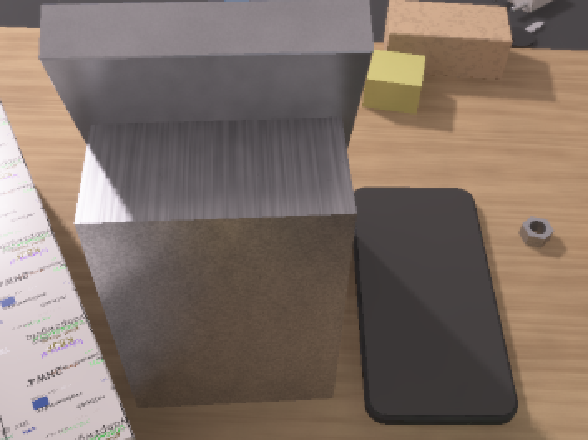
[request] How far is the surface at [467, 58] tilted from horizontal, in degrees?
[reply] 90
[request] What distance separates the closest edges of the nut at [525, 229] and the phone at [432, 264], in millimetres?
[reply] 24
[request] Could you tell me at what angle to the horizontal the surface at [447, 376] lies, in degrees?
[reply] 0
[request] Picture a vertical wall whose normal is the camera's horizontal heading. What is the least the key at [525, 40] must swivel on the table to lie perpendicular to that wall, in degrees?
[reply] 49
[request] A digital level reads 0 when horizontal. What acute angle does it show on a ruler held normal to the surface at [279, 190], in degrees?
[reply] 90
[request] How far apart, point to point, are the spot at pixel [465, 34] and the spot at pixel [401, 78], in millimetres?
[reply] 61
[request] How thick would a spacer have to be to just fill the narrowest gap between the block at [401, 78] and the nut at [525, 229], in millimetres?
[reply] 115
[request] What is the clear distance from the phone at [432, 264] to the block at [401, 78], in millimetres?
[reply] 76
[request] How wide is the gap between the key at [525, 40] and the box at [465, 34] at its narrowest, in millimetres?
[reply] 9
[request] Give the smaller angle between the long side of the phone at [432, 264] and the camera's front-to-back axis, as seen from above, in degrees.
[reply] 1
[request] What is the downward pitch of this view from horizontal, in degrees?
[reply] 48
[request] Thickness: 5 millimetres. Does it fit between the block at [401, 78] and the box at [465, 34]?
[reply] Yep.
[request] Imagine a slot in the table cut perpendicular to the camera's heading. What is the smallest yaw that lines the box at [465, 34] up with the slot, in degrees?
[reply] 5
